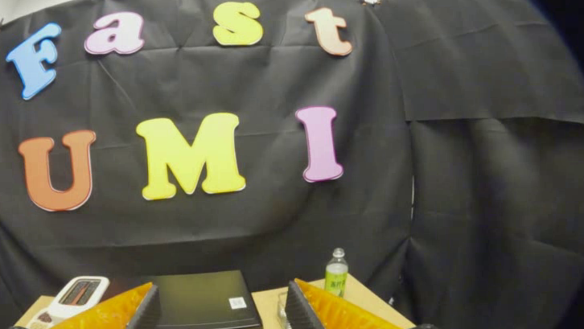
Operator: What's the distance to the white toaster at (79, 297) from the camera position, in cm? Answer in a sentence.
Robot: Looking through the camera, the white toaster at (79, 297) is about 36.6 cm away.
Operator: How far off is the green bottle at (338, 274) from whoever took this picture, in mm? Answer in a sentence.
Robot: The camera is separated from the green bottle at (338, 274) by 635 mm.
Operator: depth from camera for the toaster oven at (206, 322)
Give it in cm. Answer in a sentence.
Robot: Along the camera's viewing axis, the toaster oven at (206, 322) is 35.7 cm out.
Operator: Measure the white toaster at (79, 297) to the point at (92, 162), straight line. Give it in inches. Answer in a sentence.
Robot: The actual distance between the white toaster at (79, 297) and the point at (92, 162) is close to 19.8 in.
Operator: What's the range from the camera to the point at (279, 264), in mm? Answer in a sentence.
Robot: The z-distance from the camera to the point at (279, 264) is 904 mm.
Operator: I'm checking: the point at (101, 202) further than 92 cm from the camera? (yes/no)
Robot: No.
